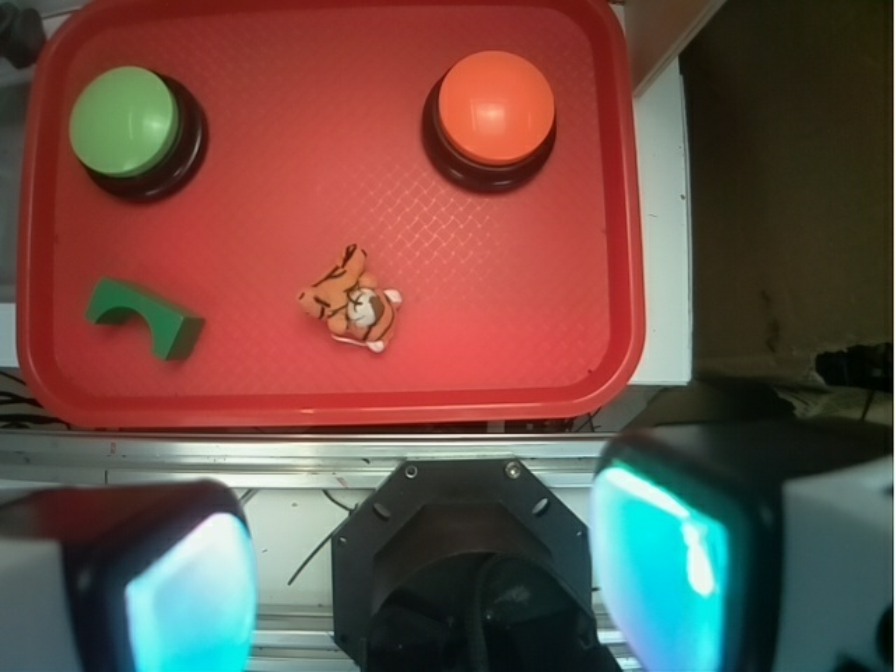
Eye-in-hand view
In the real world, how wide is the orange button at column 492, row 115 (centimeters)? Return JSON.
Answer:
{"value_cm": 7.0}
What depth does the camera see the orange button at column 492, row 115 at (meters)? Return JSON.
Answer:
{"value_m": 0.264}
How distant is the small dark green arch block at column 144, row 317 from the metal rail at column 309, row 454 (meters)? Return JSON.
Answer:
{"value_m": 0.137}
